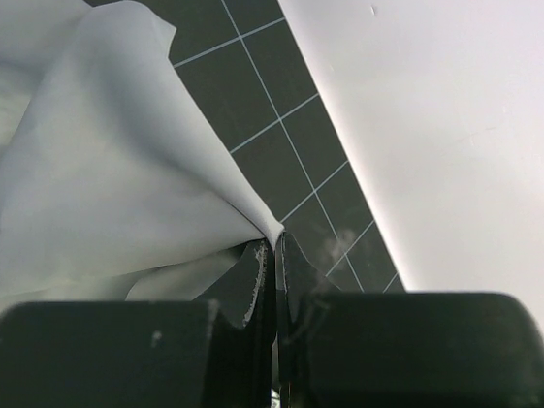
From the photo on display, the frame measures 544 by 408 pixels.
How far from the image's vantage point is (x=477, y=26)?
0.352m

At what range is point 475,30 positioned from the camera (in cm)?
35.4

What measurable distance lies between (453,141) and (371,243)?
0.655 ft

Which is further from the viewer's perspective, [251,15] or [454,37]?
[251,15]

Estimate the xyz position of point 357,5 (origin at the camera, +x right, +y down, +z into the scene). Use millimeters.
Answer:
(96, -223, 417)

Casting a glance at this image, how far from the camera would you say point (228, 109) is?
1.384 ft

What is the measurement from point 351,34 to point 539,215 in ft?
0.982

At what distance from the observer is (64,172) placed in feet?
0.794

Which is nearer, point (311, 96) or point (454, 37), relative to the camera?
point (454, 37)

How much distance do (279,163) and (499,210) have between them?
0.887 feet

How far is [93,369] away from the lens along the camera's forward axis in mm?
32

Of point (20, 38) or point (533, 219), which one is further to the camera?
point (533, 219)

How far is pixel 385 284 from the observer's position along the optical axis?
0.590 metres

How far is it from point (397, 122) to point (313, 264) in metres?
0.406

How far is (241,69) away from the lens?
43.5 cm

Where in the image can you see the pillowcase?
[117,173]

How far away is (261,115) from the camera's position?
1.476ft

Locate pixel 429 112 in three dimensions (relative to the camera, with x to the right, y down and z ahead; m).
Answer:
(0.183, -0.106, 0.434)
